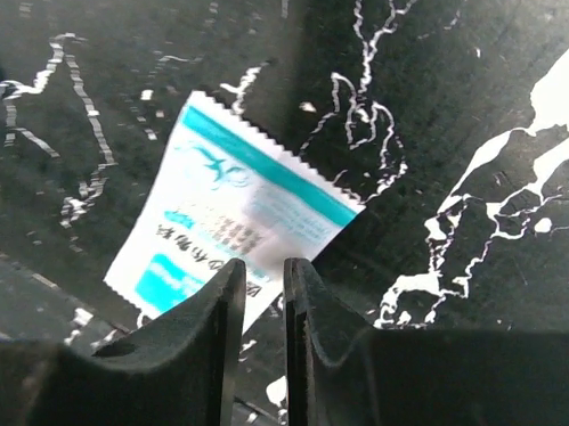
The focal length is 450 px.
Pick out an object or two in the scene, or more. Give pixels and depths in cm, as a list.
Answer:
- black marbled table (470, 74): 10.7 cm
- white-and-teal sachet (225, 228): 15.4 cm

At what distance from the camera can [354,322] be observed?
3.48 inches

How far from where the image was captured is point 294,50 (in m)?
0.12

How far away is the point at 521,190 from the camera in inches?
4.63

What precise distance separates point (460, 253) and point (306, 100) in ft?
0.21

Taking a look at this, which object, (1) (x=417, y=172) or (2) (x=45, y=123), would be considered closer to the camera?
(1) (x=417, y=172)

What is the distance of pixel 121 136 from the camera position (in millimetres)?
147

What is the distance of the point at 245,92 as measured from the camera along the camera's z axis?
12.7cm

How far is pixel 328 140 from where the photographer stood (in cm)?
12.7

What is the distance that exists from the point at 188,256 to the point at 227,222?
0.082 ft

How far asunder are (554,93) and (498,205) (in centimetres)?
3.2

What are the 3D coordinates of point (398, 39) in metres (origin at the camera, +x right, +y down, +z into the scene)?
(0.028, -0.042, 0.108)

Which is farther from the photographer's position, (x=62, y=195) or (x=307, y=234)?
(x=62, y=195)

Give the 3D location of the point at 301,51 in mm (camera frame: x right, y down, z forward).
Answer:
(4, -42, 116)

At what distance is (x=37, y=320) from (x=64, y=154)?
10.7 cm

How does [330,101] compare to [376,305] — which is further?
[376,305]

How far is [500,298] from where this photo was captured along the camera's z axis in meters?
0.14

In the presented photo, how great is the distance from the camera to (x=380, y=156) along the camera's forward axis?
4.90 inches
